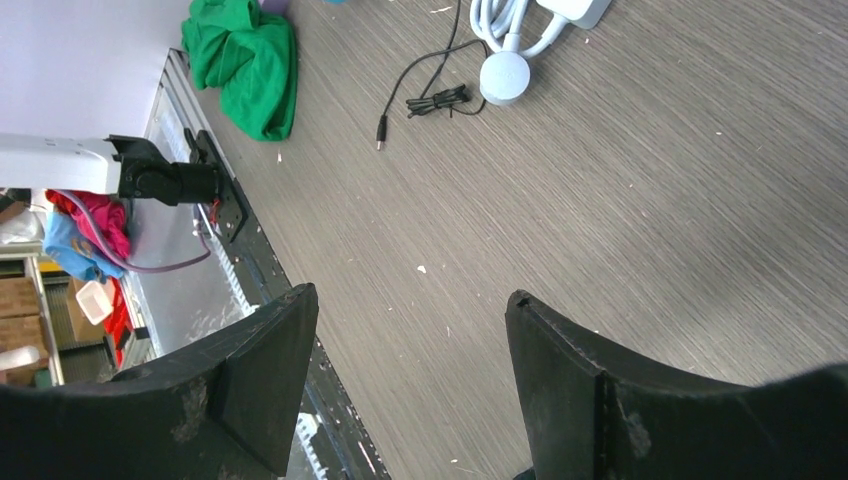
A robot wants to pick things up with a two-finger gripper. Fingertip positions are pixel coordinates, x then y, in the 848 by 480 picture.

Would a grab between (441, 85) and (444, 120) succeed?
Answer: Yes

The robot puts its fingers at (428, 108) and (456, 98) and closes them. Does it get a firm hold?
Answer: No

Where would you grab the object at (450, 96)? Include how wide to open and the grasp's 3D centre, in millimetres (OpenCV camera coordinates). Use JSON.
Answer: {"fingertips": [[440, 84], [443, 121]], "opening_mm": 34, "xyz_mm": [21, -129, 392]}

